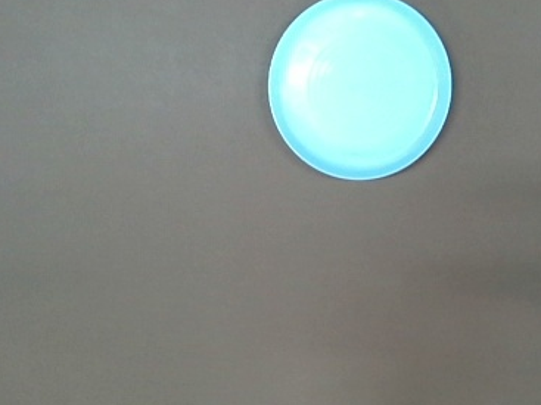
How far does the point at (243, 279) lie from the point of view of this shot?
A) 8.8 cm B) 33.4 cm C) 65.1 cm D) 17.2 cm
C

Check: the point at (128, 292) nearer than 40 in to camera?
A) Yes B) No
A

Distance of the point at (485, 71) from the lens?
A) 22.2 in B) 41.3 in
A

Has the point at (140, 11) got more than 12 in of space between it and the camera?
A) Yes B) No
A

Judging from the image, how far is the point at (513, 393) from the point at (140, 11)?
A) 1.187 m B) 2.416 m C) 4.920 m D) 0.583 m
D

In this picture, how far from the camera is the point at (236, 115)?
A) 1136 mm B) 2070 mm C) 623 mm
C

